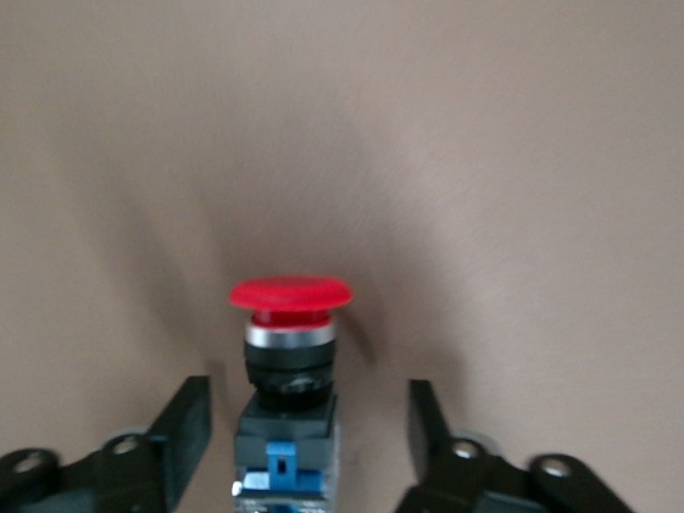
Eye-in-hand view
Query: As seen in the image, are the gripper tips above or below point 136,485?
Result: Above
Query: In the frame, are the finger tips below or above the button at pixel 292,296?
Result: Below
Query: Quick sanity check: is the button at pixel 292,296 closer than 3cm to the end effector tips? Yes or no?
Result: No
